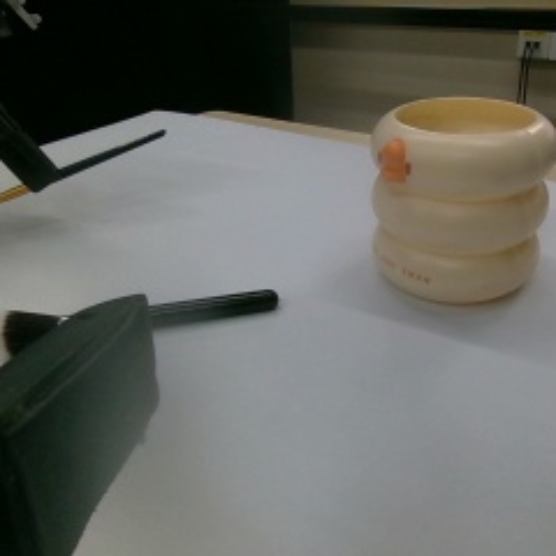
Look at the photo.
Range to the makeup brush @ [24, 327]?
Roughly 26.4 centimeters.
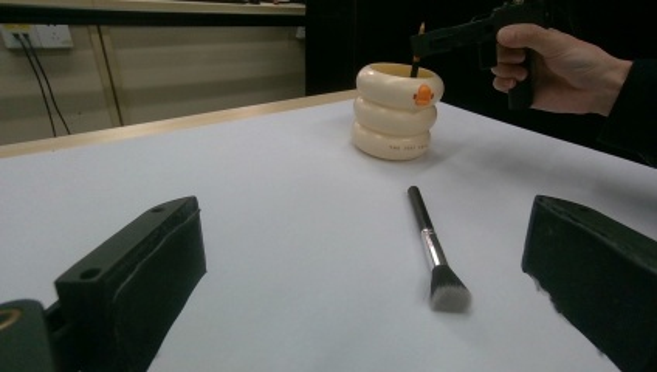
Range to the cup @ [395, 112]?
Roughly 37.1 centimeters.
